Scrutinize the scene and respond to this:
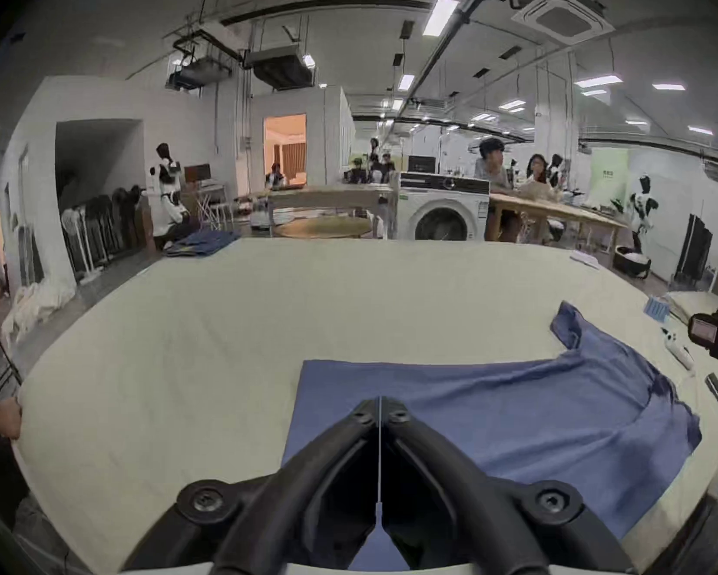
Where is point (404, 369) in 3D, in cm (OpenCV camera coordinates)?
(6.4, 11.8, 33.7)

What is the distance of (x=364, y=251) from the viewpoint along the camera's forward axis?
85.8 cm

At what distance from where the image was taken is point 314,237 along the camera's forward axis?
5.125ft

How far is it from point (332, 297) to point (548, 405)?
18.05 inches

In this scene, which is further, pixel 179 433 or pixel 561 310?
pixel 561 310

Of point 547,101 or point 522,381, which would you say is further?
point 547,101

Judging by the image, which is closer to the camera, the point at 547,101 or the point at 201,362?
the point at 201,362

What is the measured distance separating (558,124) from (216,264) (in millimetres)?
7600

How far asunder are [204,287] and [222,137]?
602.5 cm

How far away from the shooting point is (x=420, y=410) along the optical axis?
0.28m

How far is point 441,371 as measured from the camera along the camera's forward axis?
0.33 meters

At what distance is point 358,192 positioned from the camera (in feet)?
4.72

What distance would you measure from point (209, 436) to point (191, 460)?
0.04m

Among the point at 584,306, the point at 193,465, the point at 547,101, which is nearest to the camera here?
the point at 193,465

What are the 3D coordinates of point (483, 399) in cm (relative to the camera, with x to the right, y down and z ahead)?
(16.5, 15.0, 28.1)

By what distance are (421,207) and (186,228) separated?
3153 mm

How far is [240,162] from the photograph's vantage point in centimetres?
509.7

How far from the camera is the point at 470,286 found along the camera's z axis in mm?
600

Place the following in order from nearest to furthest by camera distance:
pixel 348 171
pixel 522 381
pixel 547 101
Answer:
pixel 522 381
pixel 348 171
pixel 547 101

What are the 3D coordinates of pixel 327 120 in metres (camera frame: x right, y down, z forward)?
(-0.835, -4.084, 5.157)

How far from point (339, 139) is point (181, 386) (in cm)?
648.6

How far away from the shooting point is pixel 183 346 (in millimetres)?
368

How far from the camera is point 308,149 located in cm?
547.7
